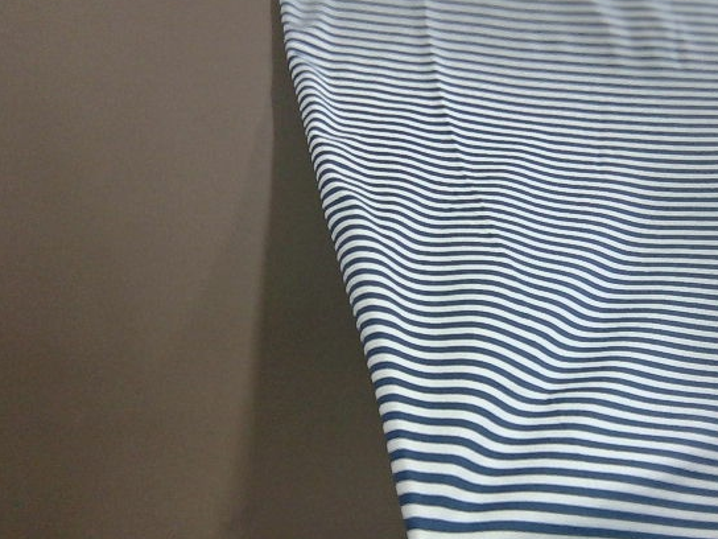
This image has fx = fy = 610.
Under 50 centimeters from the camera, the point at (661, 33)? Yes or no?

Yes.

Could you estimate how far the point at (77, 77) is from the camera, in cm? Digits only.

31.7

Distance of the point at (176, 378) relative to the point at (292, 284), in cm? Digits only.

7.2

What's the extra depth of the point at (632, 99) beyond the point at (176, 378), in cm? Digits only.

5.7

How far does the camera sit from the point at (292, 284), in cm? Digits only.

31.2

How far is the point at (425, 32) from me, looking through this camera, in cm? Digits only.

35.2

